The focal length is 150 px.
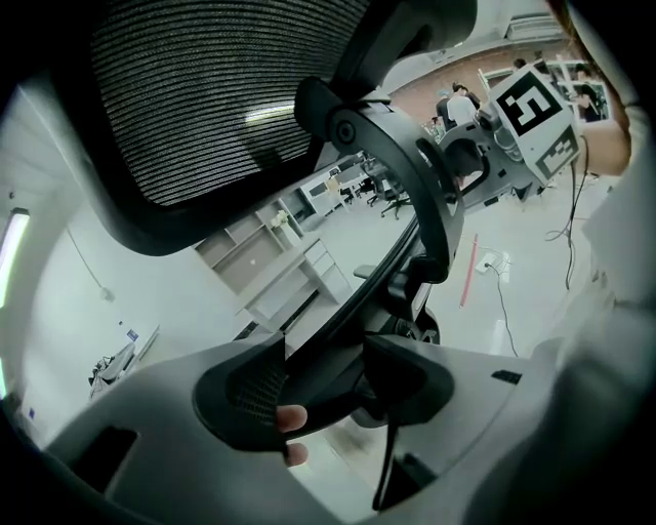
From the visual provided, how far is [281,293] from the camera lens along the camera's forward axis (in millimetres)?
1540

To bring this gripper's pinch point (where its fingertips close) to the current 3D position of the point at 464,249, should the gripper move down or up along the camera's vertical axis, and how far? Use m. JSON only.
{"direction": "up", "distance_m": 0.162}

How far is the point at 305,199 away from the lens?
15.497 feet

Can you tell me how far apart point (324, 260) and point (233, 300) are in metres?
0.918

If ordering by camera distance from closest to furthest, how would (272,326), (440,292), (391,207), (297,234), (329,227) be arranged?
(440,292) < (272,326) < (297,234) < (391,207) < (329,227)

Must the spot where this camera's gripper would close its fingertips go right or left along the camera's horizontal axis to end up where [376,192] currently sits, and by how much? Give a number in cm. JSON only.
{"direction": "right", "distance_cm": 79.5}

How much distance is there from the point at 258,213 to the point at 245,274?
594 millimetres

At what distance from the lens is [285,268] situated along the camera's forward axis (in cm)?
118.6

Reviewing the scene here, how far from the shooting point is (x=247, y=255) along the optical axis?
1.391m

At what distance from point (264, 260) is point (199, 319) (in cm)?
82.5

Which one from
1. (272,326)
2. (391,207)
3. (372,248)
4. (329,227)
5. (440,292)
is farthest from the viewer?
(329,227)

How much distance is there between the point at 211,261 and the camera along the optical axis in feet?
3.909

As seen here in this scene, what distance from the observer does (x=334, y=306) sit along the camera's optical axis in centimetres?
165.4

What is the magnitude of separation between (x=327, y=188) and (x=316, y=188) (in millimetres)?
546

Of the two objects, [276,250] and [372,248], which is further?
[372,248]

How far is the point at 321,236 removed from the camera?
1.361 meters

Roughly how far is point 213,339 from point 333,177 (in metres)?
3.767

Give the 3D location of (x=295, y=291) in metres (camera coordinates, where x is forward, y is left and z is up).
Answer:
(1.629, 0.348, -0.335)

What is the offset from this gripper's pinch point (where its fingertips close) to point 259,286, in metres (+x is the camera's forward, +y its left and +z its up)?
(1.061, 0.553, -0.154)

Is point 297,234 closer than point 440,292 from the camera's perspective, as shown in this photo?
No

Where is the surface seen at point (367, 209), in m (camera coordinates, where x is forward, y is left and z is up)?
(3.364, -0.899, 1.165)

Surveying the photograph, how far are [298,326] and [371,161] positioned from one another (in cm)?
242.7

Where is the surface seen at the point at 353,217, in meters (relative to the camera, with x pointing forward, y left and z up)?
(3.392, -0.568, 0.969)

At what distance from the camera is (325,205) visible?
489.1 centimetres

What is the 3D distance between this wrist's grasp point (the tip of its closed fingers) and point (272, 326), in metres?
1.480

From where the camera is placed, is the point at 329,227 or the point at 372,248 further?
the point at 329,227

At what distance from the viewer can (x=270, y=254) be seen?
150.6 centimetres
